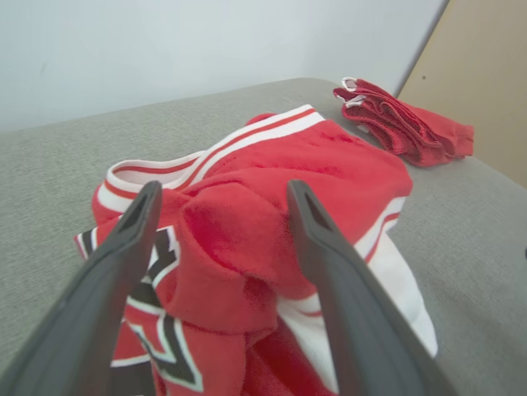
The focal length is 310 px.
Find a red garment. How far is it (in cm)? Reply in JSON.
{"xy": [416, 133], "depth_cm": 34.1}
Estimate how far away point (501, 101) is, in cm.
94.8
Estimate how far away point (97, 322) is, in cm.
6.4
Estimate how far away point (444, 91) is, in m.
1.06
